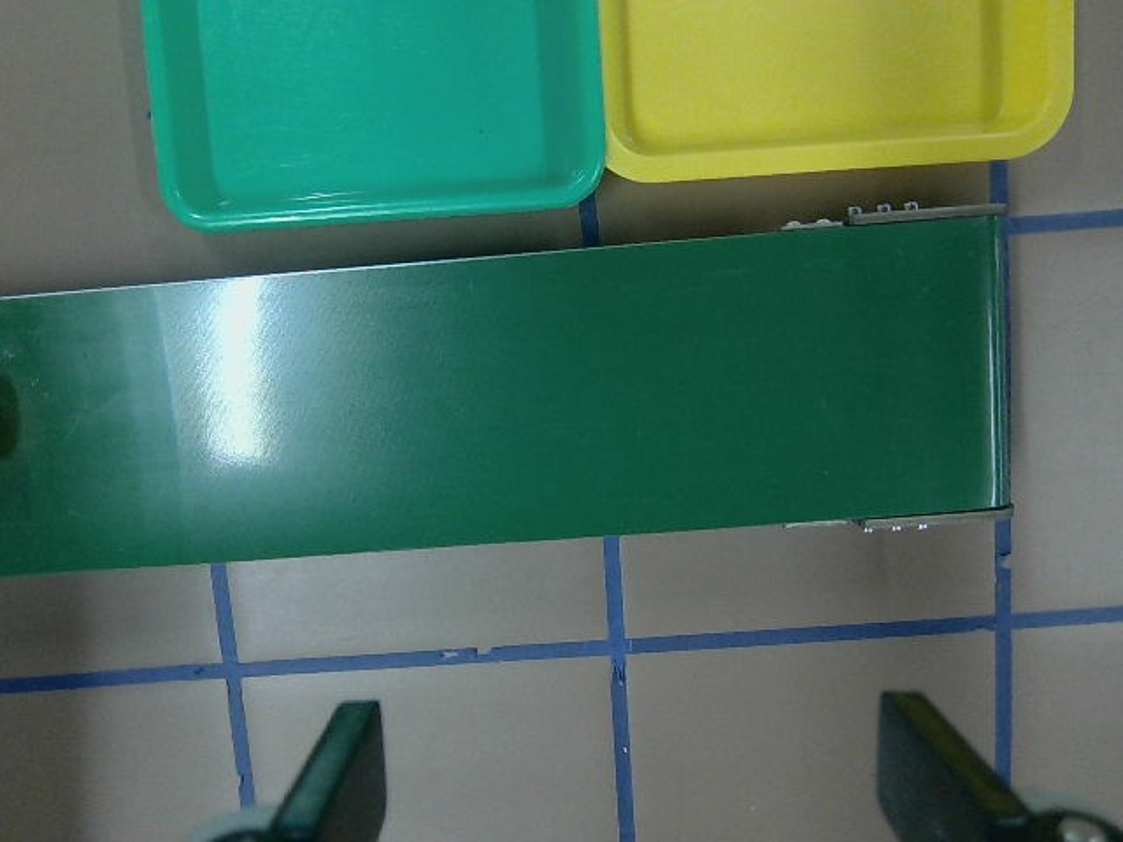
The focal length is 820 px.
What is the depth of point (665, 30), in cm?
46.0
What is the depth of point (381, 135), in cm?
47.0
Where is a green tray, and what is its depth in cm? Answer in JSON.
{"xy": [306, 113], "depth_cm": 47.0}
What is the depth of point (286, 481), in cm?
43.2
